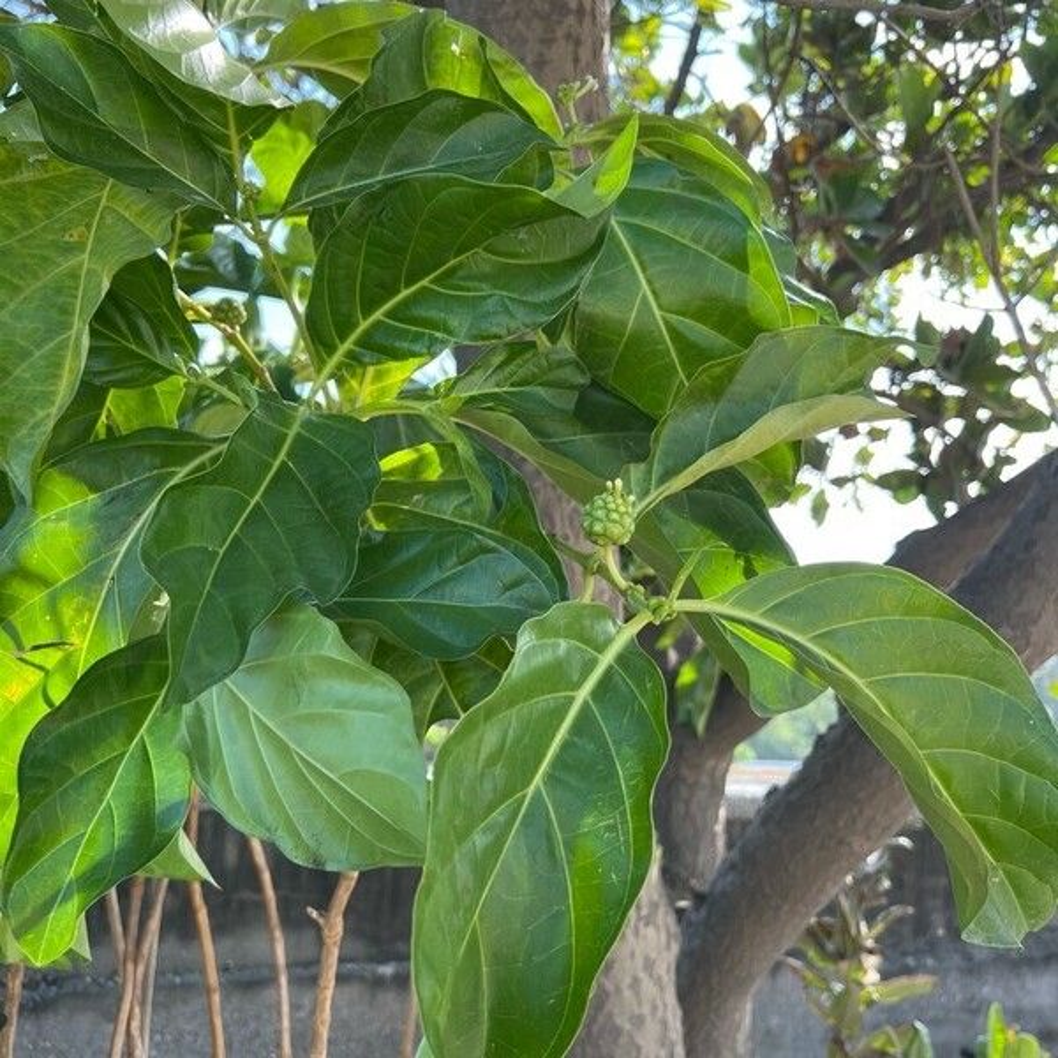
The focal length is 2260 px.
To fit around the unripe noni fruit at [609, 515], the fingers should spread 2.5 cm.
The unripe noni fruit at [609, 515] appears at a camera distance of 107.3 cm.
The unripe noni fruit at [609, 515] and the dried brown branch at [205, 946] are 70.4 cm apart.
Of the pair the dried brown branch at [205, 946] and the large glossy leaf at [455, 263], the one farther out is the dried brown branch.
